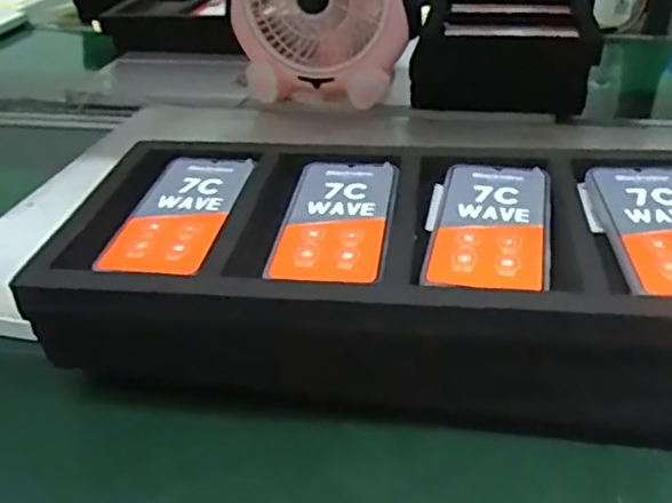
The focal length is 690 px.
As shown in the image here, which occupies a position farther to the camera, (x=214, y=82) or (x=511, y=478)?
(x=214, y=82)

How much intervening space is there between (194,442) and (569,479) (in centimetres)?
23.9

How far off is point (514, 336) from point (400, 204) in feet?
0.47

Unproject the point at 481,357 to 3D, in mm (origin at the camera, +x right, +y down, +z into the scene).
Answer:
(88, 64, 416)

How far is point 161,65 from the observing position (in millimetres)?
1071

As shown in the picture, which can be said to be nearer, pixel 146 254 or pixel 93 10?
pixel 146 254

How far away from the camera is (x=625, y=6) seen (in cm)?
123.9

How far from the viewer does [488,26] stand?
89.5cm

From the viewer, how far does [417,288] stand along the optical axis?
0.41 metres

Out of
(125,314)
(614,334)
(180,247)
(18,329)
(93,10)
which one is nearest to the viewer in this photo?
(614,334)

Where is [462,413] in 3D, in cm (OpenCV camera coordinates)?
(8.3, 10.6, 45.0)

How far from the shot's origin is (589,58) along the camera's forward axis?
84.2cm

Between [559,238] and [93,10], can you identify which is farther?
[93,10]

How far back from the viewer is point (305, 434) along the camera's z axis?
18.13 inches

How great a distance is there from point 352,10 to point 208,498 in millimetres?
685

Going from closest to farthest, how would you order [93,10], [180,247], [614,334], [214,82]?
[614,334], [180,247], [214,82], [93,10]

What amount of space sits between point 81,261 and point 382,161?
0.815 ft

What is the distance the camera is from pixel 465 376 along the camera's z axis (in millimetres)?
429

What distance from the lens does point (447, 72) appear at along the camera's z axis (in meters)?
0.89

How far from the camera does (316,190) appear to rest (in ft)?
1.75

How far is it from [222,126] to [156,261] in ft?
1.55

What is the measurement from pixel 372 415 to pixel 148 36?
90.3 cm

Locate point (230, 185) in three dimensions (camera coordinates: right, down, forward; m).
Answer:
(-0.084, -0.052, 0.549)
